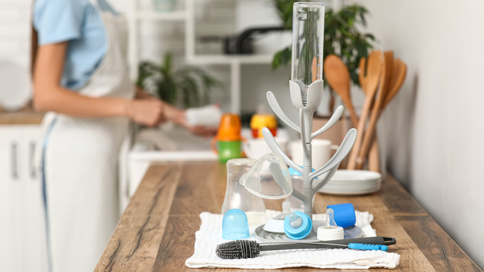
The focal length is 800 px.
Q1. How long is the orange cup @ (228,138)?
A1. 0.13 meters

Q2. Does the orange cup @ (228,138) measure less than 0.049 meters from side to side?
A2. no

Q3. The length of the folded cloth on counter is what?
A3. 0.34 meters

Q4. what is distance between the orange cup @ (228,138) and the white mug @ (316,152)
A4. 0.40 meters

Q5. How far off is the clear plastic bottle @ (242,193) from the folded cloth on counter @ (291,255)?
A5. 0.23 meters

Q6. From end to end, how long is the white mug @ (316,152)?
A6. 0.11 meters

